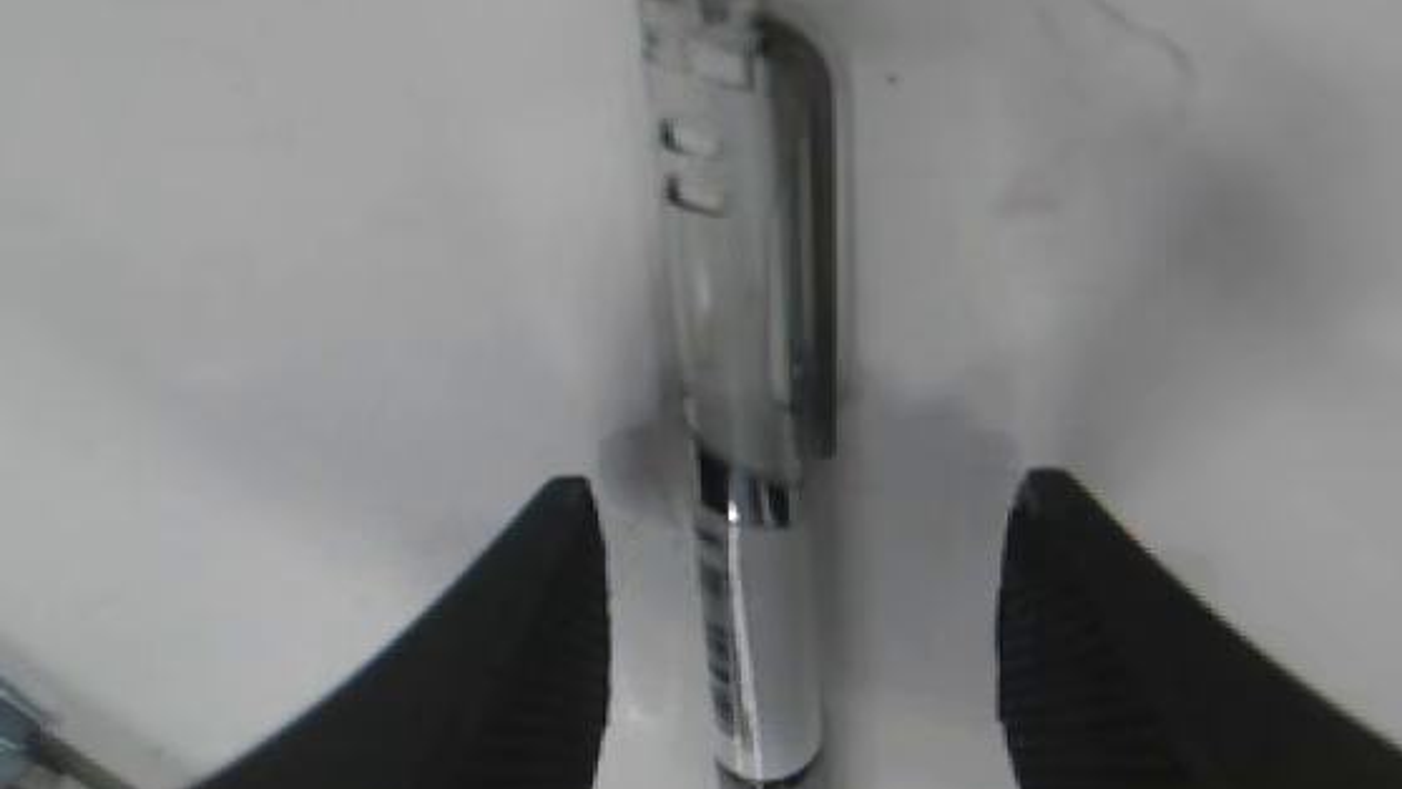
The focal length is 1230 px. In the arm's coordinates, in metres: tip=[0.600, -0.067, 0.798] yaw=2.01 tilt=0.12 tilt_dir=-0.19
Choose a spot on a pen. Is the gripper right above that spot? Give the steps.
Pen: pixel (752, 451)
Going straight down, the gripper lands at: (796, 510)
Gap right in the image: about -0.004 m
Gap up in the image: about 0.010 m
Image right, in the arm's axes = (cos(yaw), sin(yaw)) = (cos(2.01), sin(2.01)) = (-0.425, 0.905)
Image up, in the arm's axes = (-sin(yaw), cos(yaw)) = (-0.905, -0.425)
Move = gap right * image right + gap up * image up = -0.004 * (-0.425, 0.905) + 0.010 * (-0.905, -0.425) = (-0.007, -0.008) m
Goal = tip + move = (0.600, -0.067) + (-0.007, -0.008) = (0.593, -0.075) m
Length of the move = sqrt((-0.007)^2 + (-0.008)^2) = 0.011 m
Lined up (within 0.02 m)? 0.011 < 0.02, so yes
